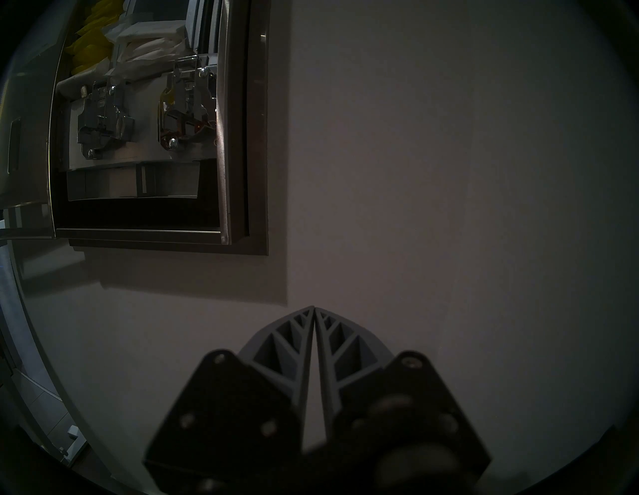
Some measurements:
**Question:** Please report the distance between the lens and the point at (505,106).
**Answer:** 253 mm

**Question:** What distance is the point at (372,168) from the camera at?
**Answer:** 284 mm

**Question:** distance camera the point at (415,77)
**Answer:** 256 mm

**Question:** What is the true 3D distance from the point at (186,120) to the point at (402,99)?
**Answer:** 241 mm

